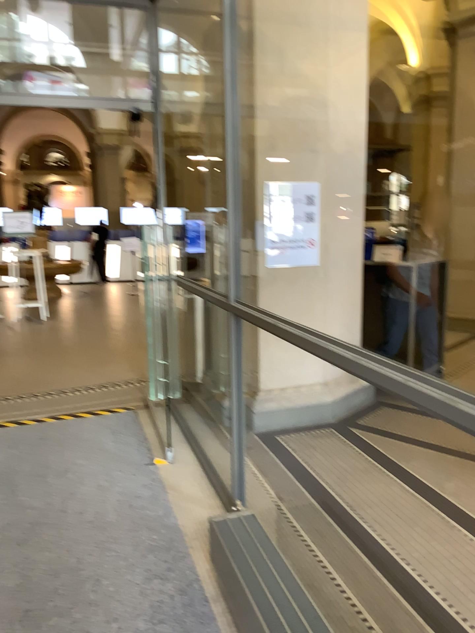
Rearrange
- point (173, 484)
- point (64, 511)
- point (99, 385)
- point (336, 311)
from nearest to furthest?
point (64, 511), point (173, 484), point (336, 311), point (99, 385)

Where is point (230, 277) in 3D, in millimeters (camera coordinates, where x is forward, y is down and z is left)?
(2604, -187, 42)

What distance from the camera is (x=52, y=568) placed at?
235 centimetres

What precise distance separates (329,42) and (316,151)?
764 millimetres

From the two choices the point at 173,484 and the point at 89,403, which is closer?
the point at 173,484

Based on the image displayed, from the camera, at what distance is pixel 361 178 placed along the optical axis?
14.3 feet

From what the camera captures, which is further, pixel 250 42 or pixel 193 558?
pixel 250 42

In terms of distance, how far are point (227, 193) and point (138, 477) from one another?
6.18 ft

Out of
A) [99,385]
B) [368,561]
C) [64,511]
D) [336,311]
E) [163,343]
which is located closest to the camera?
[368,561]

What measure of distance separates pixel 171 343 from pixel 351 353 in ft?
7.17

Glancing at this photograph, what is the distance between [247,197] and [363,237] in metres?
1.17

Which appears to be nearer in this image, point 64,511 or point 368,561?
point 368,561

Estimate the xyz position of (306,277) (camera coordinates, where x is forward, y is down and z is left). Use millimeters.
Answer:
(3959, -284, -514)

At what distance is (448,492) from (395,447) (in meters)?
0.64

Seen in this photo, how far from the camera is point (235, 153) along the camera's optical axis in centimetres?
371

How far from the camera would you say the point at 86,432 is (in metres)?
3.92

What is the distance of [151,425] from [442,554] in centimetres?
211

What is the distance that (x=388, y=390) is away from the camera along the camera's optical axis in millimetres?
1272

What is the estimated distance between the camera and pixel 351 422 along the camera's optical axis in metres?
4.07

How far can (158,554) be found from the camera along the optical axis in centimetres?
244

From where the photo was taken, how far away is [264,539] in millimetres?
2041

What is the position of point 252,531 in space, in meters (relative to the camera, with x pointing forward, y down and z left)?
(2.07, 0.85, -0.05)

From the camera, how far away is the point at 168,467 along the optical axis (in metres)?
3.32
